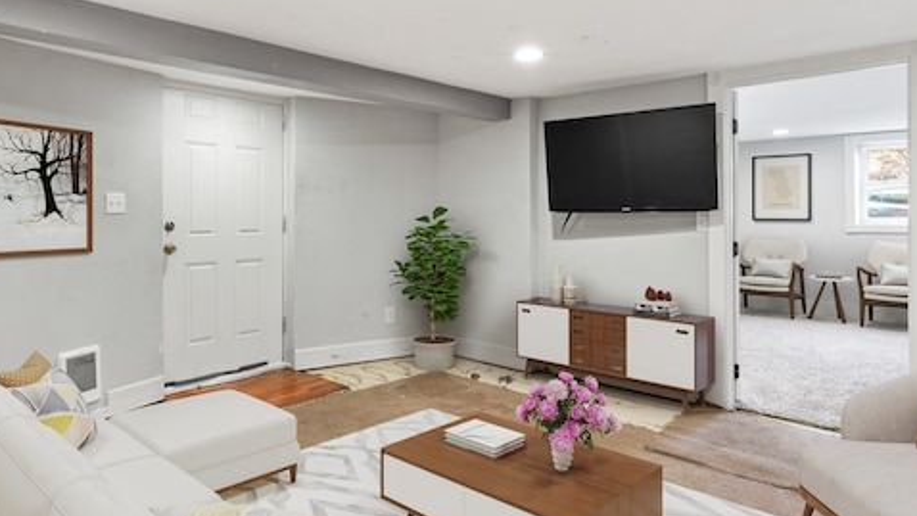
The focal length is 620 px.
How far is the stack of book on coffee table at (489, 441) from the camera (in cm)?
252.3
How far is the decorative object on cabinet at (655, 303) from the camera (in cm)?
419.5
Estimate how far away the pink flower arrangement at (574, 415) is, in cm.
229.3
